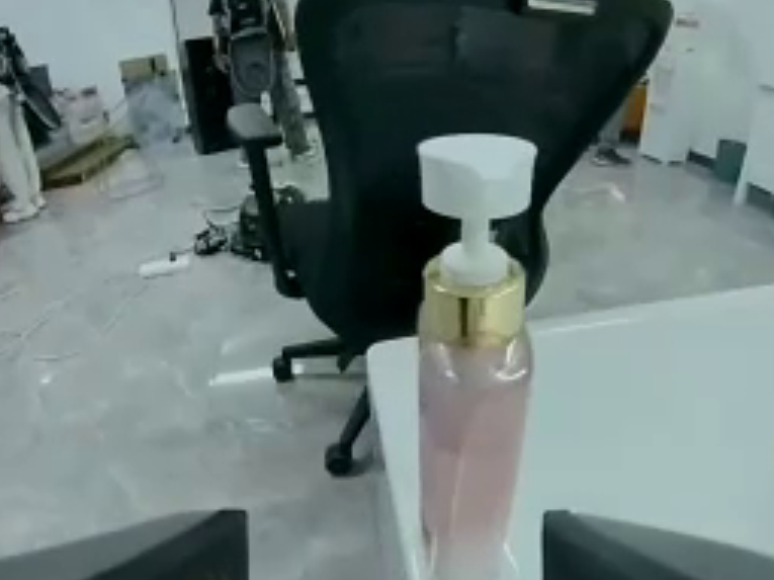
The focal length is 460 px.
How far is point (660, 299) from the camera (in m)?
1.586
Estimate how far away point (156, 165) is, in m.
3.666
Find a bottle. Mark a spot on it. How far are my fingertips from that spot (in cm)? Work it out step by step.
Where the fingertips would meet: at (359, 511), depth ≈ 10.7 cm
Bottle: at (478, 356), depth ≈ 15.6 cm
Ahead = object depth - fingertip depth = 15.6 - 10.7 = 4.9 cm
Right of the fingertips ≈ 3.8 cm
Down from the fingertips ≈ -3.2 cm
Total distance = sqrt(ahead^2 + right^2 + down^2) = sqrt(4.9^2 + 3.8^2 + (-3.2)^2) = 7.0 cm
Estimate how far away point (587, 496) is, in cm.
31.2
